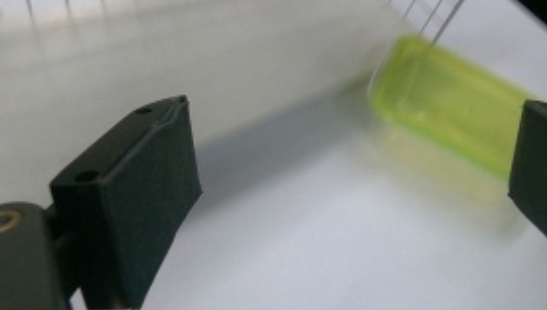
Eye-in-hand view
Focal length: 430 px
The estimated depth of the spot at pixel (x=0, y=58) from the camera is 11.8 in.
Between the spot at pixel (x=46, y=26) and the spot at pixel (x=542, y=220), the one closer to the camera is the spot at pixel (x=542, y=220).
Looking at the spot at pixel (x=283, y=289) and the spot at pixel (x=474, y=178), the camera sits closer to the spot at pixel (x=283, y=289).
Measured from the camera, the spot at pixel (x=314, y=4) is 16.0 in away.
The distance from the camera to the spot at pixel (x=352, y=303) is 10.7 in.
